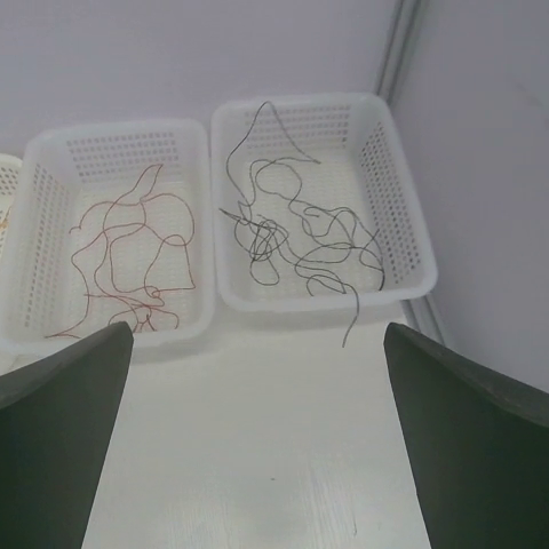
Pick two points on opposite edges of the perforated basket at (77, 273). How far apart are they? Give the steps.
Real size ≈ 26.4 cm
Opposite edges: (8, 242), (210, 232)
Size in pixels = √((210 - 8)² + (242 - 232)²) = 202 px
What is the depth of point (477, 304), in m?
0.56
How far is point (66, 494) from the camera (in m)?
0.10
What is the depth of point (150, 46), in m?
0.58
